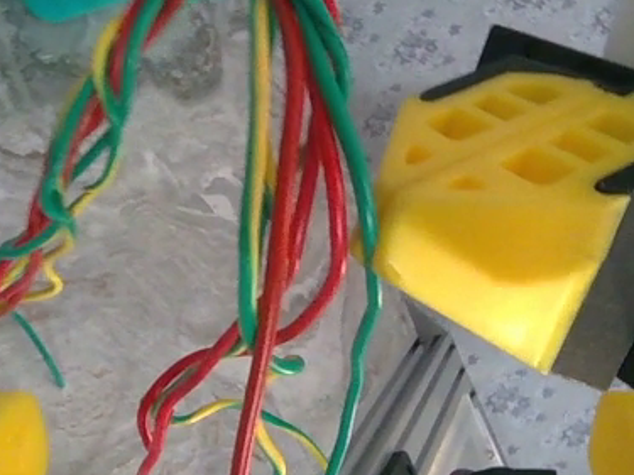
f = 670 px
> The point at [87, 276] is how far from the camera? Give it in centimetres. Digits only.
36.5
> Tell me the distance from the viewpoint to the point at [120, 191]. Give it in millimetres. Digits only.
406
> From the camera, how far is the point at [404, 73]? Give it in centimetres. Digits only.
71.2
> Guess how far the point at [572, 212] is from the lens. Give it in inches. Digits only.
4.2
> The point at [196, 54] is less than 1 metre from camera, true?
yep
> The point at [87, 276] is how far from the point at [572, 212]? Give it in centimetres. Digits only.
31.0
